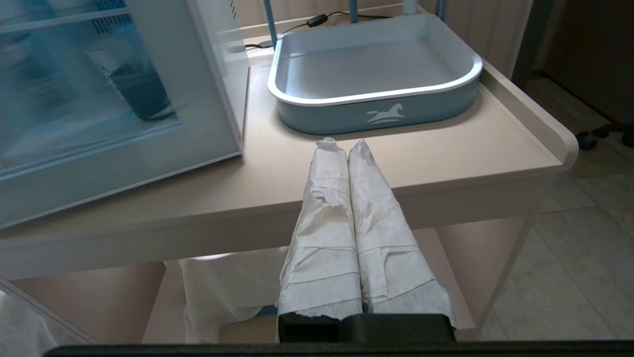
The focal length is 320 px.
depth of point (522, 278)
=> 121.3 centimeters
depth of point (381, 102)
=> 46.1 centimeters
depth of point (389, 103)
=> 46.4 centimeters
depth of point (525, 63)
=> 210.3 centimeters
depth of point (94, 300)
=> 67.2 centimeters
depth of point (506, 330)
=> 109.3 centimeters
